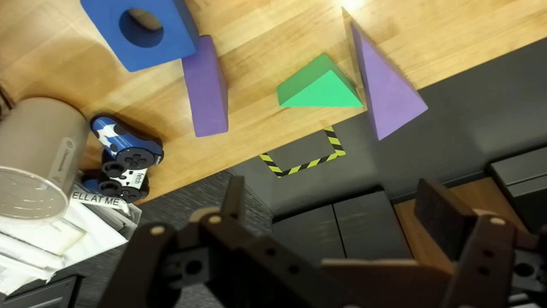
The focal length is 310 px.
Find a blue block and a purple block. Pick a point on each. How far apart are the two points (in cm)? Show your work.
Blue block: pixel (145, 47), depth ≈ 30.2 cm
Purple block: pixel (204, 77), depth ≈ 33.2 cm
Difference across the image ≈ 5.4 cm
Depth difference = 33.2 - 30.2 = 3.0 cm
Total distance = √(difference across the image² + depth difference²) = √(5.4² + 3.0²) = 6.2 cm
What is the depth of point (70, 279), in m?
2.717
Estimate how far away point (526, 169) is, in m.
2.170
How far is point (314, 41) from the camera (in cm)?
35.8
